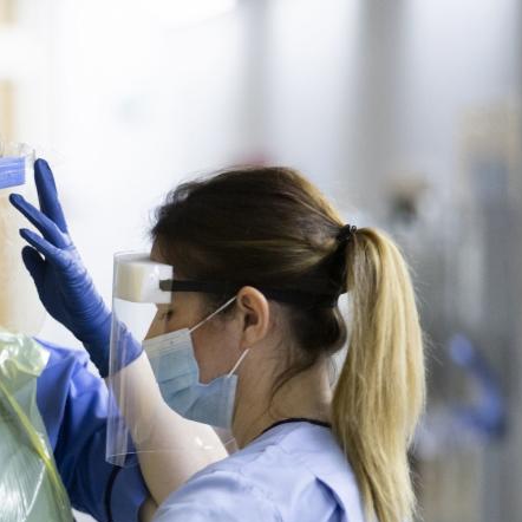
[request] I'd like the distance from the camera to the light blue surgical mask located at (188, 377). Round it.
[reply] About 2.0 m from the camera.
[request] In the real world, how long is the blue nitrile glove located at (67, 278)? Round it.
[reply] Maybe 0.2 m.
[request] Depth of the blue nitrile glove located at (67, 278) from the viewer? Round it.
[reply] Looks like 2.2 m.
